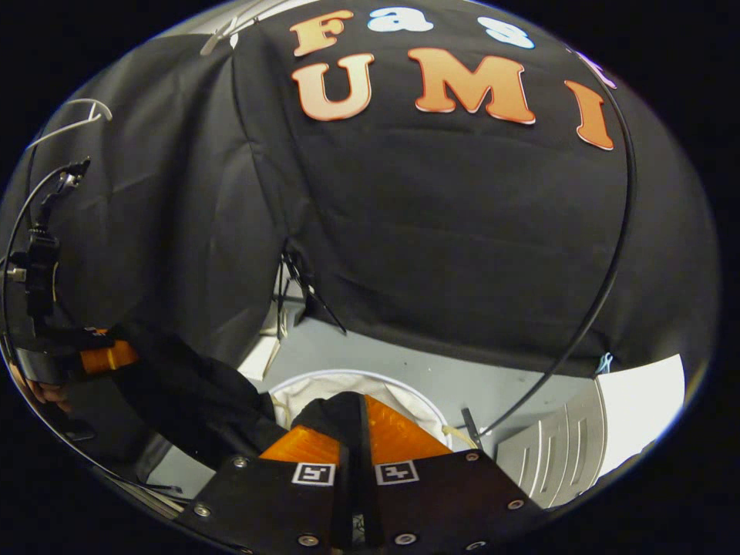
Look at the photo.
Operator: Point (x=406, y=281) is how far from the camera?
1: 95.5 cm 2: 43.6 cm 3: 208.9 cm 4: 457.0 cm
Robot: 1
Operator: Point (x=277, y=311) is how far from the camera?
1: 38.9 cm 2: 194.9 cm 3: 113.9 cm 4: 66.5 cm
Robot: 3
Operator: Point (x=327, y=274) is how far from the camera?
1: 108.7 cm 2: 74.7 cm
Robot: 1
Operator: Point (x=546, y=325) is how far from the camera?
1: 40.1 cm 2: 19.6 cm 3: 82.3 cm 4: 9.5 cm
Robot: 3
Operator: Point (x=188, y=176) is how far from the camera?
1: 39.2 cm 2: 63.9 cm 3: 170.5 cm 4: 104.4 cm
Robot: 2
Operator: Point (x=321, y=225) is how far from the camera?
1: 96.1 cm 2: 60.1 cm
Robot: 1
